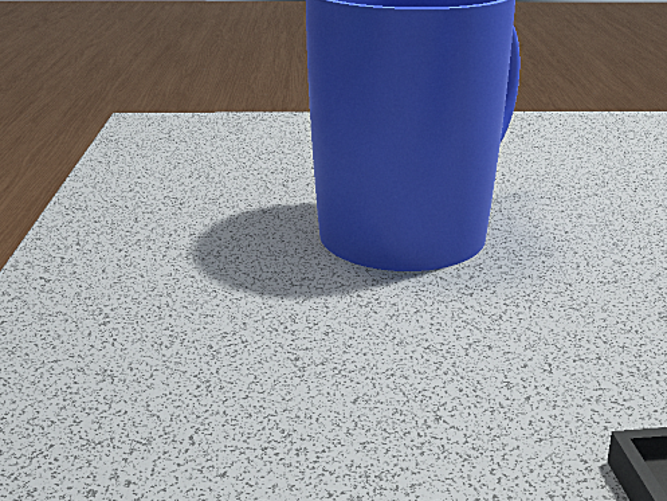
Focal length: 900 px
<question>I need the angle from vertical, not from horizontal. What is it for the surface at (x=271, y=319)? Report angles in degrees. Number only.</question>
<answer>90</answer>
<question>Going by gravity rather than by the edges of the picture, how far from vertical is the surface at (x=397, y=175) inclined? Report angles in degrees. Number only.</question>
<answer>3</answer>
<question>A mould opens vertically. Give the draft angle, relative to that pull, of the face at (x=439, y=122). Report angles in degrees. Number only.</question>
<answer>2</answer>
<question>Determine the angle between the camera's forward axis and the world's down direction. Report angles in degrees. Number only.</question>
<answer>64</answer>
